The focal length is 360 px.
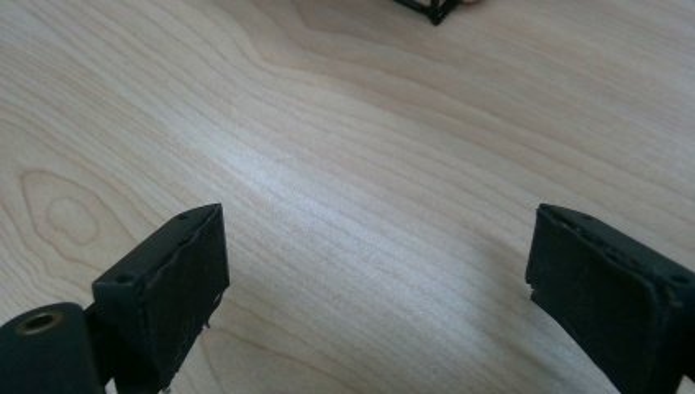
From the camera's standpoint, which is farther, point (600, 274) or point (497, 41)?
point (497, 41)

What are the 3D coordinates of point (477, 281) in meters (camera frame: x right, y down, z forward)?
(0.040, 0.026, 0.108)

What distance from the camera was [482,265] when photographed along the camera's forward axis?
11.1cm

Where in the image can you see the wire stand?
(435, 9)

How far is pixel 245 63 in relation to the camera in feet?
0.490

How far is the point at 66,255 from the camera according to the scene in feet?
0.399

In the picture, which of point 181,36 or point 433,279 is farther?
point 181,36

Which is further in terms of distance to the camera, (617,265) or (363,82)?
(363,82)

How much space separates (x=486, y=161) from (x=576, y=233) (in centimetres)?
5.3

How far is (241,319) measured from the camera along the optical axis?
0.111 m

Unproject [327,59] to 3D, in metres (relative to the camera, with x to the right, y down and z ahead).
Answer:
(-0.008, -0.056, 0.147)

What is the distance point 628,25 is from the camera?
144mm

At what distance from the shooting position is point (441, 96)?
137mm

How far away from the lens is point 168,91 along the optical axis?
14.7 centimetres

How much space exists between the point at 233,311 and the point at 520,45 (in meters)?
0.148

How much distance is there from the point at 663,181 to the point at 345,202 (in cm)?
10.5

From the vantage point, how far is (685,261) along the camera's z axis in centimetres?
10.6

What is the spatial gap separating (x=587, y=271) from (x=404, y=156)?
0.069 meters
